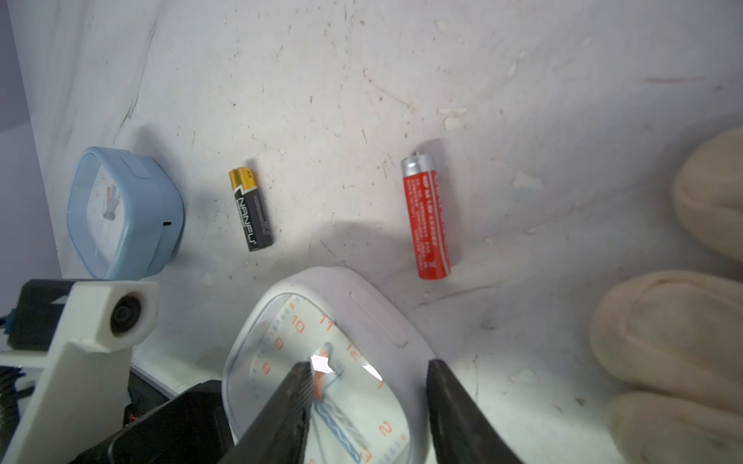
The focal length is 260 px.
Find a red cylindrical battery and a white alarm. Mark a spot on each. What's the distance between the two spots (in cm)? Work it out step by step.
Red cylindrical battery: at (419, 173), depth ≈ 10.4 cm
White alarm: at (339, 321), depth ≈ 10.1 cm
Offset in the image plane ≈ 6.3 cm
Depth offset = 10.4 − 10.1 = 0.3 cm
Total distance = √(offset in the image plane² + depth offset²) = √(6.3² + 0.3²) = 6.3 cm
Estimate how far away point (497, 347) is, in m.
0.110
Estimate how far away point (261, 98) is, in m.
0.158
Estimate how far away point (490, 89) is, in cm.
9.9
